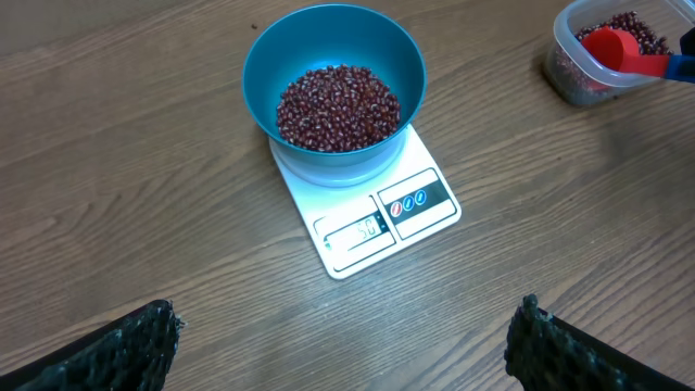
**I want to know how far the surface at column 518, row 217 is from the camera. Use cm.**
38.0 cm

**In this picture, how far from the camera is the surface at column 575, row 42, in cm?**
37.2 cm

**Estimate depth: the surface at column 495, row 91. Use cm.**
43.9 cm

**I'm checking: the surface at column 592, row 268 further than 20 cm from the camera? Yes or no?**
yes

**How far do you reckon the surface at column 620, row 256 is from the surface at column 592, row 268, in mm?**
35 mm

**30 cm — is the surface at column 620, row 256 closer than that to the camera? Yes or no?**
no

